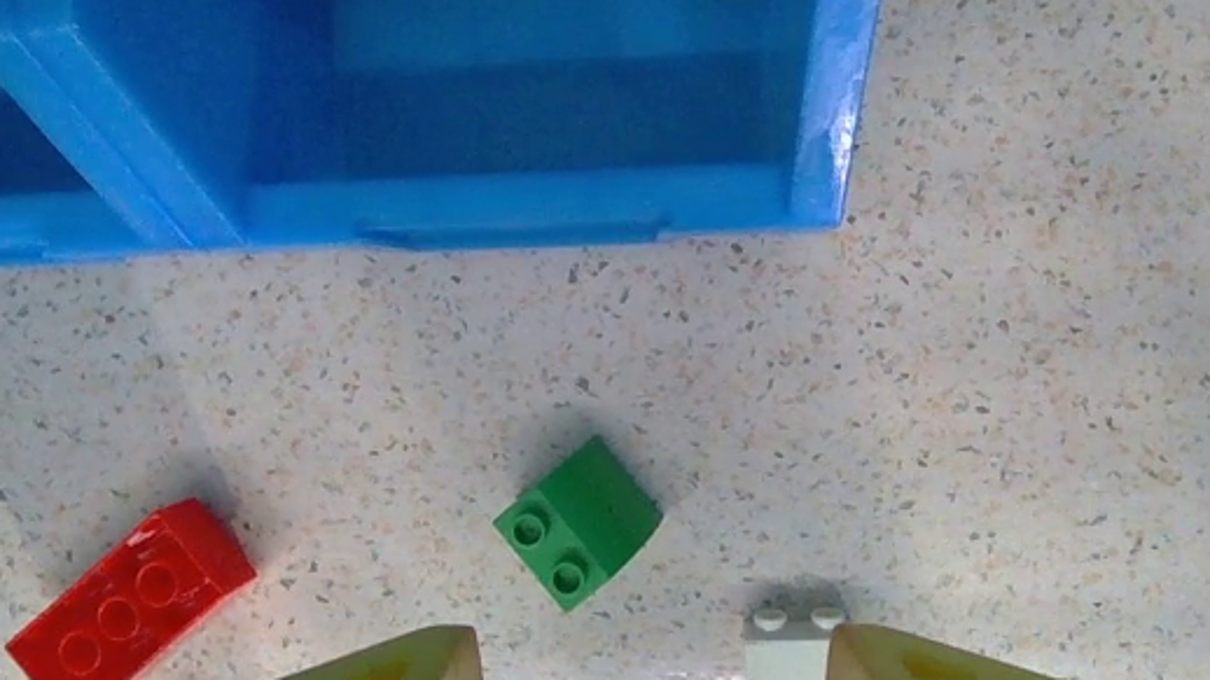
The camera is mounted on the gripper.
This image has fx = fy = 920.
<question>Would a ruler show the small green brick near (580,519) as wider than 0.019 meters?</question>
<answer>Yes</answer>
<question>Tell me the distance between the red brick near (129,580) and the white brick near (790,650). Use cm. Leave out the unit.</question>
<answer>18.8</answer>
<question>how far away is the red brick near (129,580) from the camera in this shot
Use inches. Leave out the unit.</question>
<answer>10.2</answer>
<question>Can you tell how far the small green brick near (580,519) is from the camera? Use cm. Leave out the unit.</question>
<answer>24.2</answer>
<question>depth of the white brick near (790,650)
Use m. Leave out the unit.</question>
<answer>0.248</answer>
